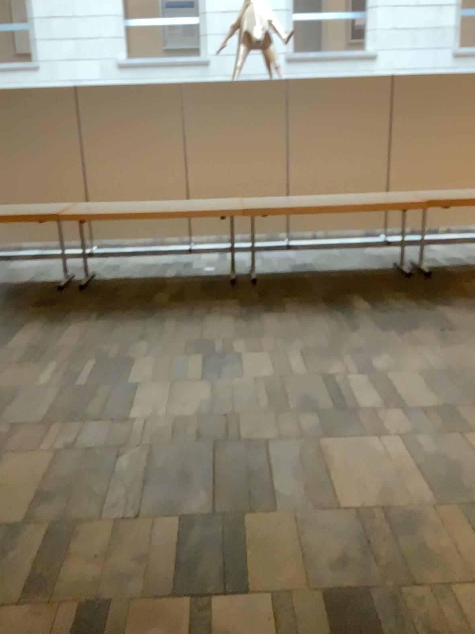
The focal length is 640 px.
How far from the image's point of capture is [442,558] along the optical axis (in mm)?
2279

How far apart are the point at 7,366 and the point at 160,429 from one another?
58.6 inches

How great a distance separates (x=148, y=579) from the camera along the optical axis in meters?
2.23

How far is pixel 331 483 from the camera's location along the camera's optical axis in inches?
109

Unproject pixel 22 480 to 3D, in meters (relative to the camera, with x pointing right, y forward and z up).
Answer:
(-0.96, 2.86, -0.73)

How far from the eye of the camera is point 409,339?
452 centimetres

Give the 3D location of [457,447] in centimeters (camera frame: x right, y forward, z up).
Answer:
(104, 303, -62)

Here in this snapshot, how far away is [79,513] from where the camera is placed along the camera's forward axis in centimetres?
261

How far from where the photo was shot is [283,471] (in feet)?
9.43

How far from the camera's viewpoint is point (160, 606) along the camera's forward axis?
2097 mm

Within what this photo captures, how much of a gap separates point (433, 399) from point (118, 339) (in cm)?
231

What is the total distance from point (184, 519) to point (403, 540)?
847 millimetres

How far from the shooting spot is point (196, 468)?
2.92 metres

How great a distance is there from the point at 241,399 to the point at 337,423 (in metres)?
0.60

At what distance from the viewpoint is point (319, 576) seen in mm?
2210

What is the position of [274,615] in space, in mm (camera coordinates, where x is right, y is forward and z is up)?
(119, 2039, -952)
